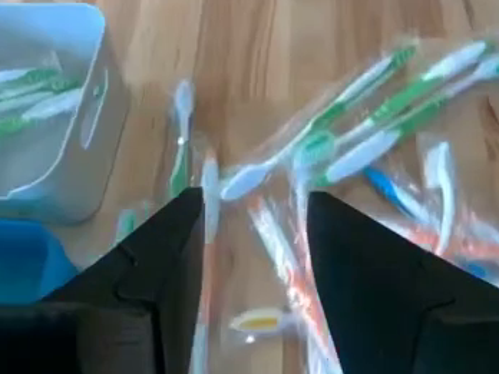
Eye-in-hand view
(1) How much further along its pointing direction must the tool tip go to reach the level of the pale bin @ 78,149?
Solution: 0.167 m
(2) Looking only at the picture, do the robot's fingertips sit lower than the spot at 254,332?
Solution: No
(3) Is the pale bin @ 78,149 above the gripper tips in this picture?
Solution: Yes
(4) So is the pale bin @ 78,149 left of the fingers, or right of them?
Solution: Left
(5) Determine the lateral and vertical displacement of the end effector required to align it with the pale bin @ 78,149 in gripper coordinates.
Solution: Left 0.095 m, down 0.048 m
